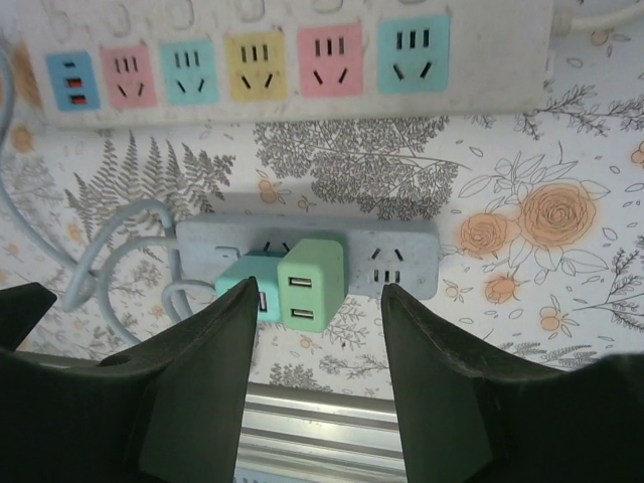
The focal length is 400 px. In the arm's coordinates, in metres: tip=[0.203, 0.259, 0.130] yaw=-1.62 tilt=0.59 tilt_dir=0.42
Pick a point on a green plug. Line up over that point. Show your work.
Green plug: pixel (310, 264)
Spot straight below the gripper: (376, 209)
Error right in the image ≈ -0.019 m
Error up in the image ≈ -0.009 m
Image right, in the arm's axes = (cos(yaw), sin(yaw)) = (cos(-1.62), sin(-1.62)) = (-0.049, -0.999)
Image up, in the arm's axes = (-sin(yaw), cos(yaw)) = (0.999, -0.049)
Move = error right * image right + error up * image up = -0.019 * (-0.049, -0.999) + (-0.009) * (0.999, -0.049) = (-0.008, 0.019) m
Goal = tip + move = (0.203, 0.259) + (-0.008, 0.019) = (0.195, 0.278) m
Length of the move = sqrt((-0.008)^2 + 0.019^2) = 0.021 m
Lined up to begin with (within 0.02 m)? 0.021 >= 0.02, so no
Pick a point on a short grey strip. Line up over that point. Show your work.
Short grey strip: pixel (403, 262)
Spot straight below the gripper: (376, 209)
Error right in the image ≈ 0.021 m
Error up in the image ≈ -0.023 m
Image right, in the arm's axes = (cos(yaw), sin(yaw)) = (cos(-1.62), sin(-1.62)) = (-0.049, -0.999)
Image up, in the arm's axes = (-sin(yaw), cos(yaw)) = (0.999, -0.049)
Move = error right * image right + error up * image up = 0.021 * (-0.049, -0.999) + (-0.023) * (0.999, -0.049) = (-0.024, -0.020) m
Goal = tip + move = (0.203, 0.259) + (-0.024, -0.020) = (0.179, 0.239) m
Length of the move = sqrt((-0.024)^2 + (-0.020)^2) = 0.031 m
Lined up to begin with (within 0.02 m)? 0.031 >= 0.02, so no
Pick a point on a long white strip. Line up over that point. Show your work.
Long white strip: pixel (292, 96)
Spot straight below the gripper: (376, 209)
Error right in the image ≈ -0.043 m
Error up in the image ≈ 0.069 m
Image right, in the arm's axes = (cos(yaw), sin(yaw)) = (cos(-1.62), sin(-1.62)) = (-0.049, -0.999)
Image up, in the arm's axes = (-sin(yaw), cos(yaw)) = (0.999, -0.049)
Move = error right * image right + error up * image up = -0.043 * (-0.049, -0.999) + 0.069 * (0.999, -0.049) = (0.071, 0.040) m
Goal = tip + move = (0.203, 0.259) + (0.071, 0.040) = (0.274, 0.299) m
Length of the move = sqrt(0.071^2 + 0.040^2) = 0.081 m
Lined up to begin with (within 0.02 m)? 0.081 >= 0.02, so no
